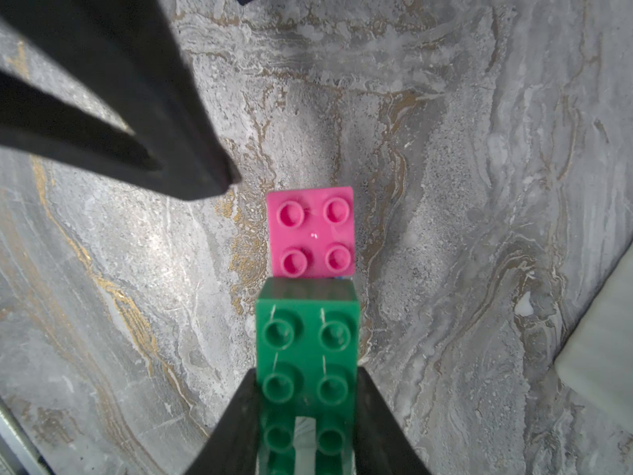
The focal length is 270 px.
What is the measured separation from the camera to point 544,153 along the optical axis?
224mm

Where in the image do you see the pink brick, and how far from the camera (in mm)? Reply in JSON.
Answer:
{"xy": [309, 231], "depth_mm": 90}

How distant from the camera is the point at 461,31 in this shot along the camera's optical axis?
0.191 meters

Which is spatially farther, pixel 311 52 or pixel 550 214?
pixel 550 214

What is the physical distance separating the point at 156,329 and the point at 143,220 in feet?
0.242

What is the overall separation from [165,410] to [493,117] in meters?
0.329

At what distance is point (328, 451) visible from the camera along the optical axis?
0.080m

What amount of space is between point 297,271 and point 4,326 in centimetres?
21.9

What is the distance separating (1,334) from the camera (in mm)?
170

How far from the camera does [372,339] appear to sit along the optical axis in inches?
8.88

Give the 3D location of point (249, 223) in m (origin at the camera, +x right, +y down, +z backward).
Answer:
(-0.048, -0.010, -0.188)

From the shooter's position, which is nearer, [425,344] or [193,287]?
[193,287]

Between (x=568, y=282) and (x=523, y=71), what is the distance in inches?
7.08

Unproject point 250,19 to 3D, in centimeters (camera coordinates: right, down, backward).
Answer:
(-4.2, -12.8, -16.4)

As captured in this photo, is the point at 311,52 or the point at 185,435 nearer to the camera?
the point at 311,52

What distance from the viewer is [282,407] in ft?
0.268

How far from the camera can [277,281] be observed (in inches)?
3.47

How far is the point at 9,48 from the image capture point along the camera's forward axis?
0.142 m
